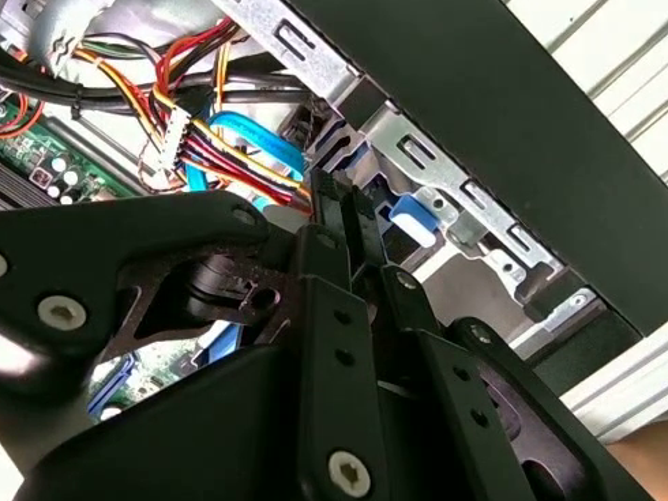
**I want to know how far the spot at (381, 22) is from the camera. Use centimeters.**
13.7 centimeters

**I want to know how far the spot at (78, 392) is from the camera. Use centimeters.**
7.0 centimeters

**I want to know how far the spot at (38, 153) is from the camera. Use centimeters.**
30.5 centimeters

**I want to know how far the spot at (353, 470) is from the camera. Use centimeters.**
6.6 centimeters

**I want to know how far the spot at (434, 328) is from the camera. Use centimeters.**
11.5 centimeters

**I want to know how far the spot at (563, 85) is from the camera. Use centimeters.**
14.7 centimeters

